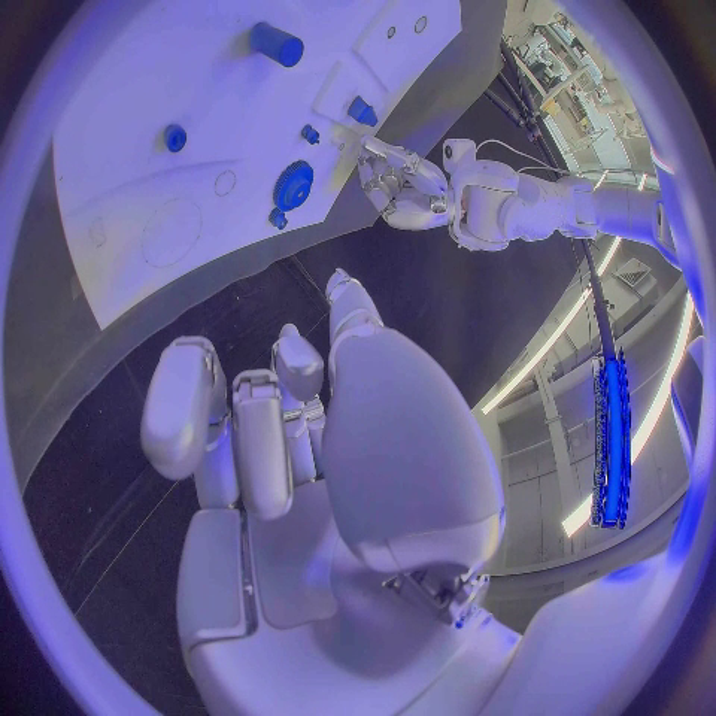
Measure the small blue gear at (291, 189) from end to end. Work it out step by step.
Actual span ≈ 5.7 cm
Endpoints: (282, 209), (305, 162)
Span in the image = √((305 − 282)² + (209 − 162)²) = 52 px
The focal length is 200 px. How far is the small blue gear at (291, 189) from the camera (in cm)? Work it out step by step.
Depth = focal length × actual span / span in the image = 200 × 5.7 / 52 = 21.9 cm
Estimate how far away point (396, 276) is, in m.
0.971
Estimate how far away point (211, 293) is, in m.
0.250
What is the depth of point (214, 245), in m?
0.192
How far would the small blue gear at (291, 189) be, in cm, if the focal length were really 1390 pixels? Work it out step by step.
Depth = focal length × actual span / span in the image = 1390 × 5.7 / 52 = 152.4 cm
